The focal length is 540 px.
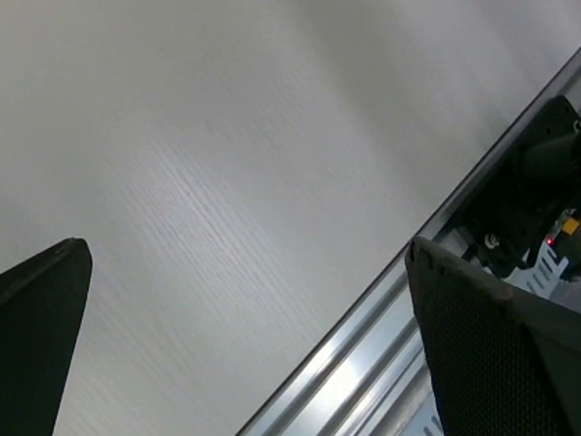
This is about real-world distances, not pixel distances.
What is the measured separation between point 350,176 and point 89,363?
0.227 m

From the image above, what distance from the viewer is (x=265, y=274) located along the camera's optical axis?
37.3 centimetres

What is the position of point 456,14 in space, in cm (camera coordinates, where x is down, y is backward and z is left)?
(-18.8, -50.1, -15.2)

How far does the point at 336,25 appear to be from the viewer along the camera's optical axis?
0.432 metres

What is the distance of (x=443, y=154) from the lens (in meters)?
0.468

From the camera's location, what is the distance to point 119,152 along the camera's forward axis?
33.5 centimetres

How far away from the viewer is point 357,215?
0.417m

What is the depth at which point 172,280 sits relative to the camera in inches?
13.43

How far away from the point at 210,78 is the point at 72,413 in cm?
23.0

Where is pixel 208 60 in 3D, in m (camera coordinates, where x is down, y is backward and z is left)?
(-0.112, -0.373, 0.058)

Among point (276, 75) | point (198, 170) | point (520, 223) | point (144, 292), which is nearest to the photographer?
point (144, 292)

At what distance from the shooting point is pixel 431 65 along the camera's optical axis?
477 millimetres

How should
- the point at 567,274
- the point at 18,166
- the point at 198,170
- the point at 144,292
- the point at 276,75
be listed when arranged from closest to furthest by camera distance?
1. the point at 18,166
2. the point at 144,292
3. the point at 198,170
4. the point at 276,75
5. the point at 567,274

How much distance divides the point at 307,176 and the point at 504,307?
304mm

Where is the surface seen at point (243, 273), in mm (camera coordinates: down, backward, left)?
(37, -365, 32)

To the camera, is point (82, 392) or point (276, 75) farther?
point (276, 75)

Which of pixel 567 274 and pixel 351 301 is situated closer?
pixel 351 301

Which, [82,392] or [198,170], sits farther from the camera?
[198,170]

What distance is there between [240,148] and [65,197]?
123 mm

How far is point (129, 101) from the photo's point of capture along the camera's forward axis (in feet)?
1.121

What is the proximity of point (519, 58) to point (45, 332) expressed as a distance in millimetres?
531

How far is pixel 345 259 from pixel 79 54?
233 millimetres

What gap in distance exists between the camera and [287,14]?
16.18 inches
